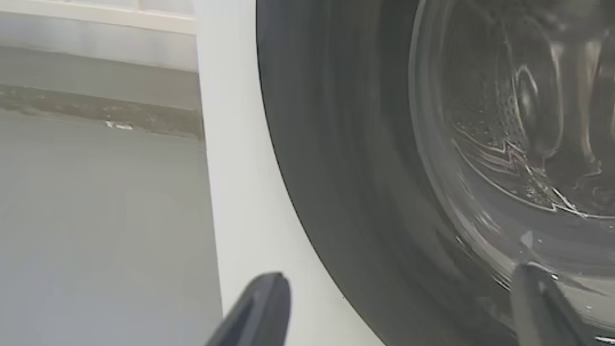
(1) From where this photo was taken, how far away is point (x=300, y=87)?
Solution: roughly 34.7 centimetres
(2) For this image, determine the depth of point (x=198, y=286).
Solution: roughly 84.0 centimetres
(3) what depth is point (x=0, y=194) at
Solution: roughly 106.9 centimetres
(4) From the camera, how far is point (x=119, y=308)?
Solution: roughly 80.4 centimetres
(5) How far off is point (x=470, y=123) from whoever took this picture?
Solution: roughly 38.2 centimetres
(6) What's the camera's distance to point (x=100, y=1)?
Solution: roughly 126.3 centimetres
(7) If I'm looking through this camera, how far away is point (x=8, y=93)?
Solution: roughly 135.2 centimetres
